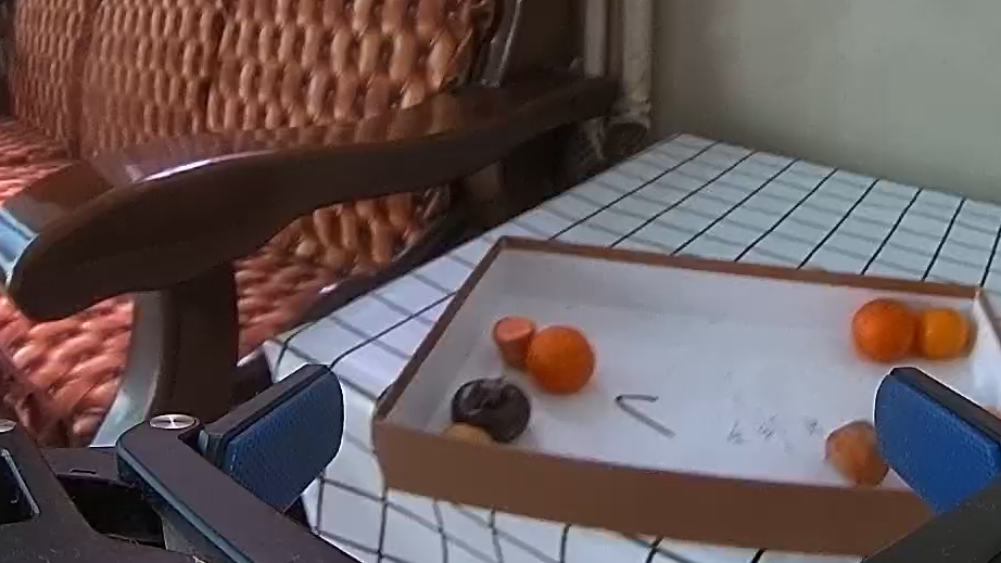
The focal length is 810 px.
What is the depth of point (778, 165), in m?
0.847
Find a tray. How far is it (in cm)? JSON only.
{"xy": [644, 496], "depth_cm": 35.1}
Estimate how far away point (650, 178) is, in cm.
79.8
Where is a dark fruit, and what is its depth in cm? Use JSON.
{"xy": [490, 410], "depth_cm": 40.5}
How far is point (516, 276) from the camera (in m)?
0.549
